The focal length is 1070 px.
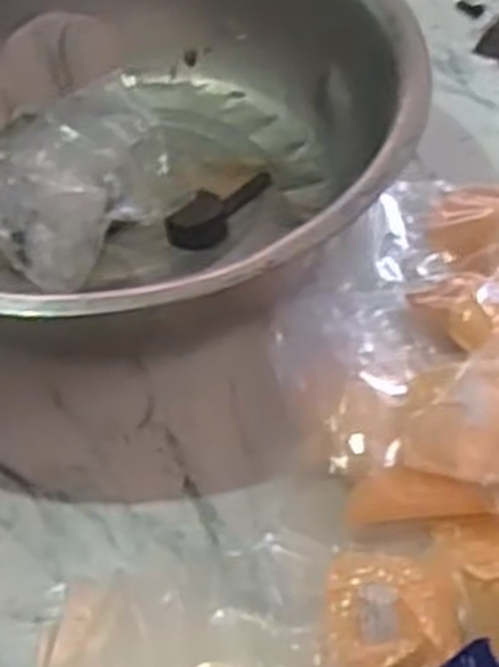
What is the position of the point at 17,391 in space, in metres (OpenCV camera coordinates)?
(-0.220, 0.055, 1.020)

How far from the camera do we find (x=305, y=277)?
1063mm

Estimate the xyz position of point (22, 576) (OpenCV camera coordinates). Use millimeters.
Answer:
(-183, 196, 860)

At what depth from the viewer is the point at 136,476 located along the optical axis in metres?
0.930

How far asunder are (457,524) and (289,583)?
13.7 cm

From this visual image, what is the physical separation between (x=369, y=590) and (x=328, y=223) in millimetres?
309

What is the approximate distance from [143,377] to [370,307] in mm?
226

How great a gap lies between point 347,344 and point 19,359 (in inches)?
12.65

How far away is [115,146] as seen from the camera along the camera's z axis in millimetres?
1097

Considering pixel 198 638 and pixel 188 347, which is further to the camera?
pixel 188 347

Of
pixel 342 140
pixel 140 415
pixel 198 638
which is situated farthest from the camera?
pixel 342 140

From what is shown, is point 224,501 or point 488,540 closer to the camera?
point 488,540

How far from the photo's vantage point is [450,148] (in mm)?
1224

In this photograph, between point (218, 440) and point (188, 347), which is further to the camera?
point (188, 347)

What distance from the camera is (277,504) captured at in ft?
2.814

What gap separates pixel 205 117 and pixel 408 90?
1.109ft

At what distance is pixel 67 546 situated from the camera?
2.879ft

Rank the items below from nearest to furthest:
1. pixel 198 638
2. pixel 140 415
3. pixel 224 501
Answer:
pixel 198 638 < pixel 224 501 < pixel 140 415

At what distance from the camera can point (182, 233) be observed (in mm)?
1110

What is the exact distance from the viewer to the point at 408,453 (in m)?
0.829

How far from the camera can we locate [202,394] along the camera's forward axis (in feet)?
3.238

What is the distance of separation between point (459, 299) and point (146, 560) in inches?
14.80

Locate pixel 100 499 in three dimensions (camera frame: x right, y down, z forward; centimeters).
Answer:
(-12.8, 14.3, 91.4)
